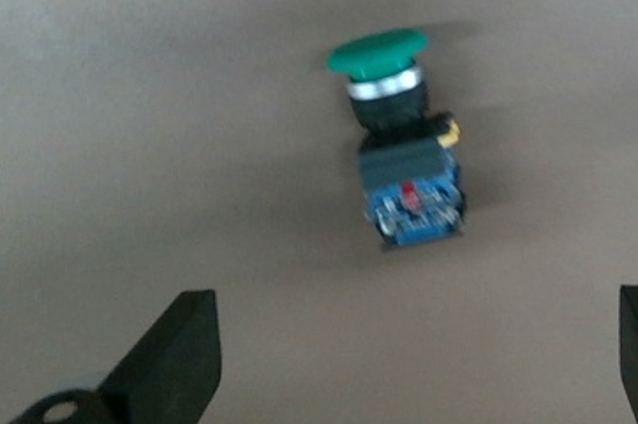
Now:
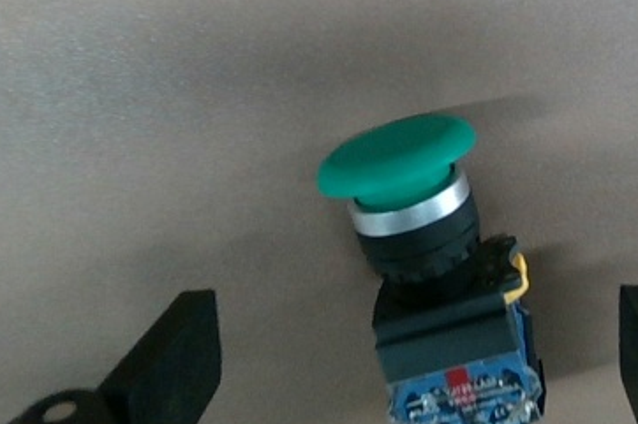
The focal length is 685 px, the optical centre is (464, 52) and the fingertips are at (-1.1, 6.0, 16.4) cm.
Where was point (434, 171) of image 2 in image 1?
[400, 59]
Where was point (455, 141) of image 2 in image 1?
[414, 43]
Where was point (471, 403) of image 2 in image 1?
[417, 208]
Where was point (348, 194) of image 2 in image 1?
[346, 70]
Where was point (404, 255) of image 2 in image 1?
[378, 112]
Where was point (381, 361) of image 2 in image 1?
[361, 177]
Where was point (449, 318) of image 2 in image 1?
[405, 152]
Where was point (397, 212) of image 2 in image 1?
[376, 83]
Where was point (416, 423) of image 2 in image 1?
[382, 220]
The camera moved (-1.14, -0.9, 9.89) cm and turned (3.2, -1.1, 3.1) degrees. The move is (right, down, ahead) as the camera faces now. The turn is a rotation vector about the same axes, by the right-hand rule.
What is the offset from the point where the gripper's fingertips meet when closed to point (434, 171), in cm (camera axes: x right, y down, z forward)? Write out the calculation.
In image 1: (400, 59)
Lens distortion: small
Without the rotation = (400, 59) rotated by (-3.2, 1.1, -3.1) degrees = (415, 100)
Disparity in y = 100 - 171 = -71 px
Pixels from centre = 100 - 52 = 48 px
Depth = (focal length * move down - pixels from centre * move ahead) / disparity = (685 * (-0.9) - 48 * 9.89) / (-71) = (-616.5 - 474.72) / (-71) = -1091.22 / (-71) = 15.4 cm
Right of the camera = (x - centre x) * depth / focal length = (434 - 464) * 15.4 / 685 = -0.7 cm
Down from the camera = (y - centre y) * depth / focal length = (171 - 52) * 15.4 / 685 = 2.7 cm
Offset = (right, down, depth) - fingertips = (-0.7, 2.7, 15.4) - (-1.1, 6.0, 16.4) = (0.4, -3.3, -1.0) cm
Would closing now pinch that exact spot? no
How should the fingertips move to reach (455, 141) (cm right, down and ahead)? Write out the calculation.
In image 1: (414, 43)
Lens distortion: small
Without the rotation = (414, 43) rotated by (-3.2, 1.1, -3.1) degrees = (428, 84)
Disparity in y = 84 - 141 = -57 px
Pixels from centre = 84 - 52 = 32 px
Depth = (focal length * move down - pixels from centre * move ahead) / disparity = (685 * (-0.9) - 32 * 9.89) / (-57) = (-616.5 - 316.48) / (-57) = -932.98 / (-57) = 16.4 cm
Right of the camera = (x - centre x) * depth / focal length = (455 - 464) * 16.4 / 685 = -0.2 cm
Down from the camera = (y - centre y) * depth / focal length = (141 - 52) * 16.4 / 685 = 2.1 cm
Offset = (right, down, depth) - fingertips = (-0.2, 2.1, 16.4) - (-1.1, 6.0, 16.4) = (0.9, -3.9, 0.0) cm
Would closing now pinch that exact spot? no
